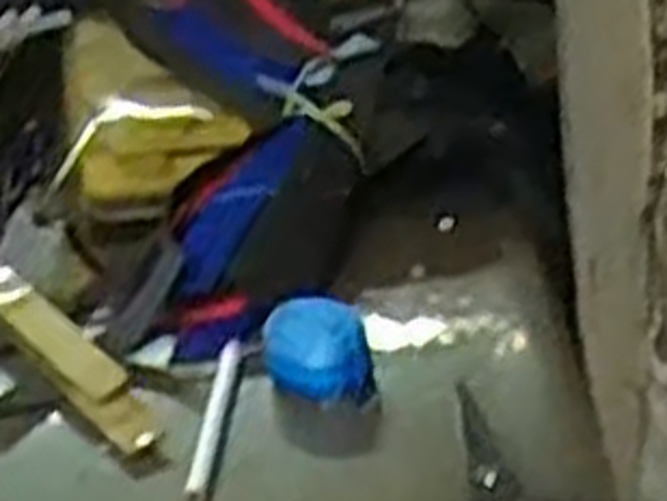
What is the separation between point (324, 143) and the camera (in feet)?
2.777

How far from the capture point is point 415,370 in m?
0.726

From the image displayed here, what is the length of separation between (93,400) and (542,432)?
199 mm

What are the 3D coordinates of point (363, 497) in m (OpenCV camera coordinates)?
(0.012, 0.097, 0.652)

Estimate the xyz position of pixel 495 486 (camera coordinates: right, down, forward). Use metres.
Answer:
(0.062, 0.090, 0.632)

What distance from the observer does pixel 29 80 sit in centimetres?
98.8

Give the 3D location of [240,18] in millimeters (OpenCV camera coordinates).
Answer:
(-56, -140, 979)

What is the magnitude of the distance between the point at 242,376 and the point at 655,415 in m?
0.242

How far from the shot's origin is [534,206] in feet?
2.744

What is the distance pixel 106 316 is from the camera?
0.806m

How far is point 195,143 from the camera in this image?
2.916 feet

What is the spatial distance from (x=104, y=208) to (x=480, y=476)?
0.299 m

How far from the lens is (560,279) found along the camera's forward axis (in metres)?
0.796

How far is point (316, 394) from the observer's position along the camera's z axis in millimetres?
711

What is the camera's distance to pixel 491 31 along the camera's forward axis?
1.110 meters
